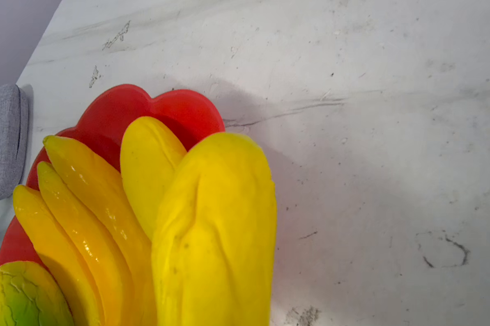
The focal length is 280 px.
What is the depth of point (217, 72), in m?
0.256
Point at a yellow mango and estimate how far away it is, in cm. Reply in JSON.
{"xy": [212, 253], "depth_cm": 8.0}
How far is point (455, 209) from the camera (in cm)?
15.7
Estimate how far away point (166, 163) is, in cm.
18.3
